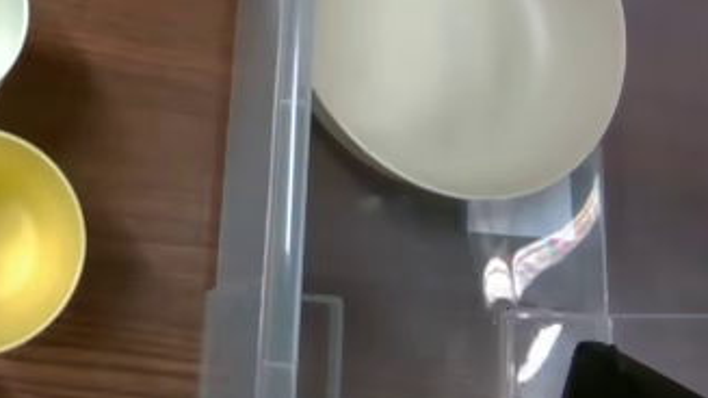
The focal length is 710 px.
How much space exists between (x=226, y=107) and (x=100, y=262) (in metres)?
0.10

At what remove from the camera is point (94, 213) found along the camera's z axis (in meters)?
0.32

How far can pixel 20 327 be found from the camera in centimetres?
24.5

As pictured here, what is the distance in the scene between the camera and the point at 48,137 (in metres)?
0.31

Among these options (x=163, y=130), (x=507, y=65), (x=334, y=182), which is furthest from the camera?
(x=507, y=65)

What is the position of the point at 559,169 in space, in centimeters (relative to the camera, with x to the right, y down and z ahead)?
(10.2, -1.6, 38.0)

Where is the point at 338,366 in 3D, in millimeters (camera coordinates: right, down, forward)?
(-9, 83, 364)

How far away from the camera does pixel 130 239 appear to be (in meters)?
0.32

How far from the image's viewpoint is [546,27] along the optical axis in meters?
0.41

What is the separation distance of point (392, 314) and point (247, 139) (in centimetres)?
12.5

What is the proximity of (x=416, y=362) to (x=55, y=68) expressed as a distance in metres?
0.24

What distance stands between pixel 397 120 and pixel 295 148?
0.545 ft

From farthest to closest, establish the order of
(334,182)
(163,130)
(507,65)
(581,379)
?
1. (507,65)
2. (334,182)
3. (163,130)
4. (581,379)

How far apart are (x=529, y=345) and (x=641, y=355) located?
0.235 feet

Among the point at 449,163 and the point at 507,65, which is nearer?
the point at 449,163

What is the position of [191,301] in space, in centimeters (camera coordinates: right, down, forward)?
(-7.8, 4.9, 33.3)

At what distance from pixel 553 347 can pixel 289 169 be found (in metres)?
0.25

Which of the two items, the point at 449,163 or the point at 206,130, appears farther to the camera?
the point at 449,163

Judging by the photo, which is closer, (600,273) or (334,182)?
(334,182)

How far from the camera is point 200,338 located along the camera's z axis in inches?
13.15

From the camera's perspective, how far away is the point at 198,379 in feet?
1.09

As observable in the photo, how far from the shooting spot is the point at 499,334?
0.41 m

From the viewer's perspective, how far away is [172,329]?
32.8cm
